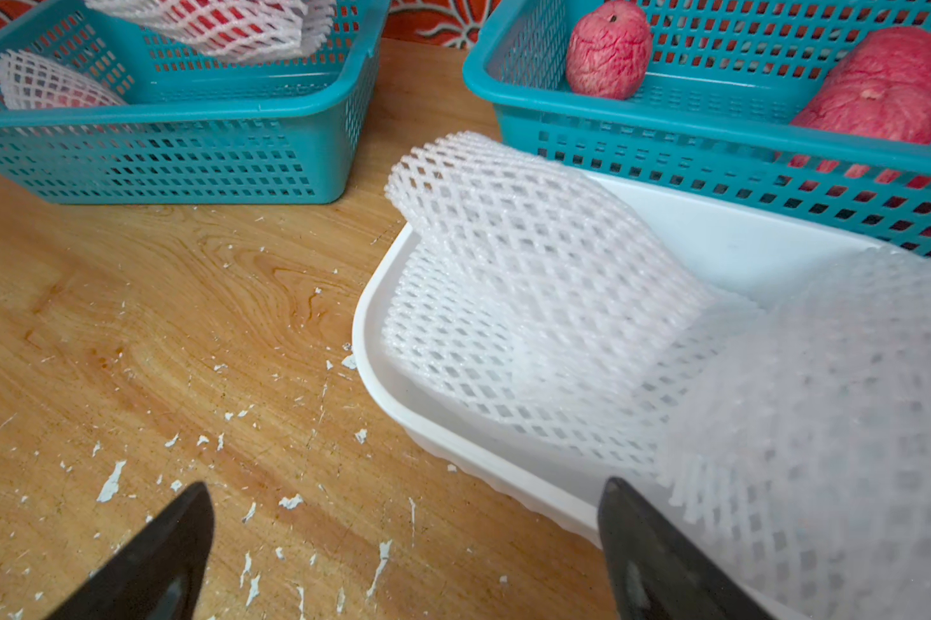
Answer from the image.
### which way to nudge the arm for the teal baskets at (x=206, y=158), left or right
Left, judging by the image.

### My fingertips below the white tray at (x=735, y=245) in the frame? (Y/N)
Y.

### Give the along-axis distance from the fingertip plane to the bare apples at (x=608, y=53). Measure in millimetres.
Close to 318 mm.

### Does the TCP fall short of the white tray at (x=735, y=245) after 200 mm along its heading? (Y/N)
N

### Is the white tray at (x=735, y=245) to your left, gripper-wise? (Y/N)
N

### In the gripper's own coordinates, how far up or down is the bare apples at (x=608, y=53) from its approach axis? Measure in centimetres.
Go 7.2 cm up.

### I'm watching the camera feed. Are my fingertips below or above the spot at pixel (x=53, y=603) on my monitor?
In the shot, the fingertips are above the spot at pixel (x=53, y=603).

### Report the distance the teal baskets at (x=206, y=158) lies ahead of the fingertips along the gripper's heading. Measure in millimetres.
Looks like 241 mm.

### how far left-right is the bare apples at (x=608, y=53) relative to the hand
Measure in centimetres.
My estimate is 15.9 cm right.

